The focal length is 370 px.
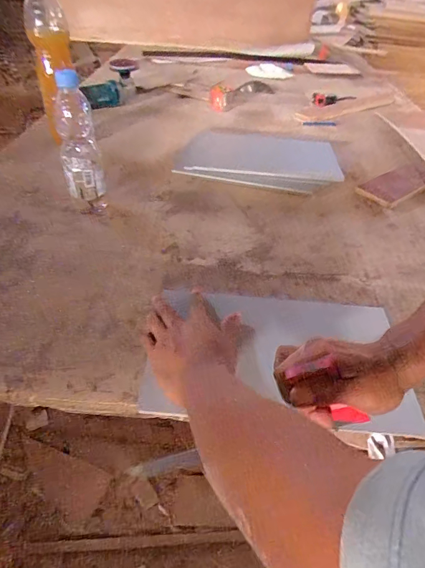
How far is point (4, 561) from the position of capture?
0.947 meters

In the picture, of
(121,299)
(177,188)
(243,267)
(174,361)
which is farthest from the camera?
(177,188)

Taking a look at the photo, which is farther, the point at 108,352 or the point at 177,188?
the point at 177,188

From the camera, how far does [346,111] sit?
1.192 m

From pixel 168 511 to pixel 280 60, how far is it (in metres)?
1.805

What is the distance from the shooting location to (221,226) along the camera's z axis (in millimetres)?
716

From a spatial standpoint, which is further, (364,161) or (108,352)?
(364,161)

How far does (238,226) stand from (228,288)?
0.617 ft

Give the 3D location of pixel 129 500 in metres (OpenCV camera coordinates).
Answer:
(-0.239, 0.625, 1.069)

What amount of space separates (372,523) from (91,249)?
1.883 feet

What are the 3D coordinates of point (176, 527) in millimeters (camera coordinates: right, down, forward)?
(-103, 688, 1043)

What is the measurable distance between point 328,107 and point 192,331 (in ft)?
3.523

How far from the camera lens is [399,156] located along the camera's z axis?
37.92 inches

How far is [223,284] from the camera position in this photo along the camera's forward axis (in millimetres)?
573

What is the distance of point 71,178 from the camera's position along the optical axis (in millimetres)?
658

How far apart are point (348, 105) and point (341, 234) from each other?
30.08 inches

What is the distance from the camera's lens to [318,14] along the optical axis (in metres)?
2.345

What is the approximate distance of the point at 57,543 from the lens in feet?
3.238

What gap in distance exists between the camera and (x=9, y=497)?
1.044m

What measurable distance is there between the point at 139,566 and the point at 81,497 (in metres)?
0.247

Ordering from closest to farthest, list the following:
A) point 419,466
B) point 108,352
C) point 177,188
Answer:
point 419,466, point 108,352, point 177,188

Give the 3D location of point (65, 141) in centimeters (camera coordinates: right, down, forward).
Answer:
(-24.6, -23.8, 61.8)

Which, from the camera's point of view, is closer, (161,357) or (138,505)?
(161,357)
